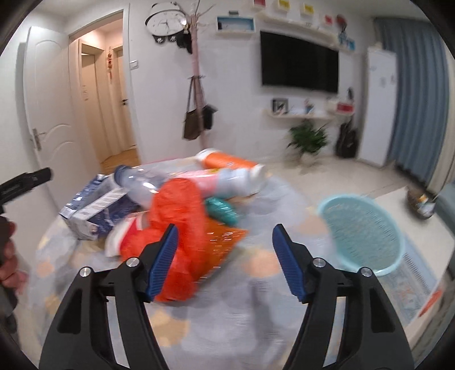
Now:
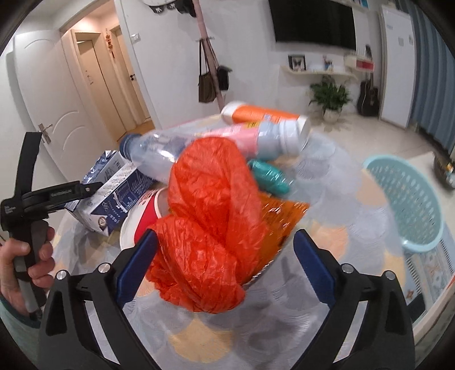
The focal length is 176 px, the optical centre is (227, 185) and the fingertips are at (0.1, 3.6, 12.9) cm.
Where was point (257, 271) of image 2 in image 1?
[204, 271]
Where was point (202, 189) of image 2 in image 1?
[171, 212]
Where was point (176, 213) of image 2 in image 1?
[153, 227]
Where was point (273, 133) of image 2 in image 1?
[228, 179]
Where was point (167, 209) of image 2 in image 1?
[147, 226]
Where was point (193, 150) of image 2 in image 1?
[168, 186]
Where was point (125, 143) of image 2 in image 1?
[117, 172]
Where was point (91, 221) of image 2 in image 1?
[86, 226]
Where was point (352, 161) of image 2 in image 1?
[302, 200]
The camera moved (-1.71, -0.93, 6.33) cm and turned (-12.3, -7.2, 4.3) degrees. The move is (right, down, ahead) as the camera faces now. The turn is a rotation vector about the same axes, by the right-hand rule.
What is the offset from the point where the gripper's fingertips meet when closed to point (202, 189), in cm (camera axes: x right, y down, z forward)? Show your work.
Same point in image 1: (171, 212)
Lens distortion: too large to triangulate
Depth ≈ 11.8 cm
Right of the camera = (x - centre x) * depth / focal length = (202 - 227) * 11.8 / 176 = -1.7 cm
Down from the camera = (y - centre y) * depth / focal length = (189 - 185) * 11.8 / 176 = 0.3 cm
Offset = (right, down, depth) - fingertips = (-1.7, 0.3, 11.8) - (0.1, 3.6, 12.9) = (-1.8, -3.3, -1.1) cm
If I closed now, would that point be between the fingertips? no
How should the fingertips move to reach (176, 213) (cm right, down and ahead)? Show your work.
Same point in image 1: (153, 227)
Lens distortion: too large to triangulate
Depth ≈ 12.4 cm
Right of the camera ≈ -3.7 cm
Down from the camera ≈ 2.1 cm
Offset = (right, down, depth) - fingertips = (-3.7, 2.1, 12.4) - (0.1, 3.6, 12.9) = (-3.8, -1.5, -0.5) cm
If I closed now, would that point be between the fingertips? maybe
